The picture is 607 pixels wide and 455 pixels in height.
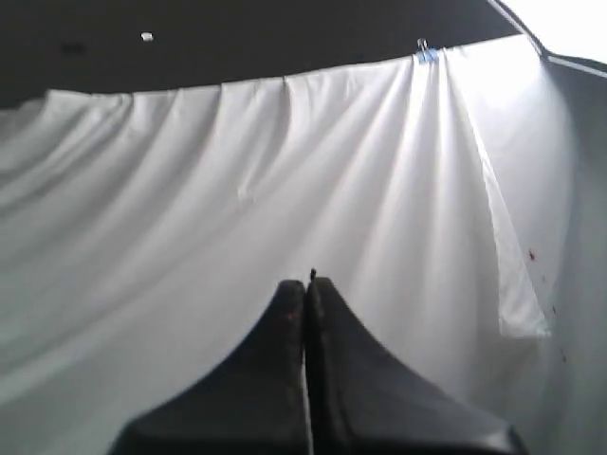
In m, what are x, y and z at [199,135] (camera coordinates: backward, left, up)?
(-0.961, 0.210, 0.147)

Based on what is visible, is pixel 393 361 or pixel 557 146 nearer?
pixel 393 361

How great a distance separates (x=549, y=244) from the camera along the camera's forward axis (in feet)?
3.456

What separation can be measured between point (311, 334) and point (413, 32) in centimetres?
121.8

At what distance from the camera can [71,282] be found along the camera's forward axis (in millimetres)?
828

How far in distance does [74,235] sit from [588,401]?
3.481 ft

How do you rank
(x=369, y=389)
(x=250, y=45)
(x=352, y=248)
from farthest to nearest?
1. (x=250, y=45)
2. (x=352, y=248)
3. (x=369, y=389)

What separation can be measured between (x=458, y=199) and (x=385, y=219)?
0.180 m

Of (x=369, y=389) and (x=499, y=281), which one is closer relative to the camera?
(x=369, y=389)

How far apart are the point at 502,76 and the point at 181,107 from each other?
0.769 m

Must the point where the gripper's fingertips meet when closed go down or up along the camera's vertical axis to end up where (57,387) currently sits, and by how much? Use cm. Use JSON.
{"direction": "down", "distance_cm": 26.5}

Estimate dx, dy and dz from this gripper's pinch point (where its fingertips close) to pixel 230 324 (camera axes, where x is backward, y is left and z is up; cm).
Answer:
(-73.7, 13.1, -18.5)

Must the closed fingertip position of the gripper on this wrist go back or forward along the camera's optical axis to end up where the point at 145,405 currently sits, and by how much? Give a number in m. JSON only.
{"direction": "forward", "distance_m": 0.673}

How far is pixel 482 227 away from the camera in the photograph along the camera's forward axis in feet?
3.350

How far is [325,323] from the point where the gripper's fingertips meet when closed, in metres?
0.030

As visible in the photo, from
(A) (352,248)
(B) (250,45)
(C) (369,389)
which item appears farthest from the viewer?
(B) (250,45)

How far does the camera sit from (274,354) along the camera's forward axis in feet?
0.260

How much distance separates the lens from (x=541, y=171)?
109.8 cm

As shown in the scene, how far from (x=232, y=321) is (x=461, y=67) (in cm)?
79.9

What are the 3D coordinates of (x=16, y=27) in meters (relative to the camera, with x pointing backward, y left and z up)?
(-0.987, 0.597, 0.376)

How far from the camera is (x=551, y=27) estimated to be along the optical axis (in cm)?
122.8

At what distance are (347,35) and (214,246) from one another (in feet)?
2.036

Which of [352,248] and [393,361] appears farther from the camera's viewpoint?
[352,248]

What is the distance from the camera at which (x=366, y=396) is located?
0.065 metres

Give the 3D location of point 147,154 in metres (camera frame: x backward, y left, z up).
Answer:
(-0.929, 0.306, 0.104)

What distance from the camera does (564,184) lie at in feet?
3.615

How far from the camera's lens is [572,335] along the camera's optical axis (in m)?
0.999
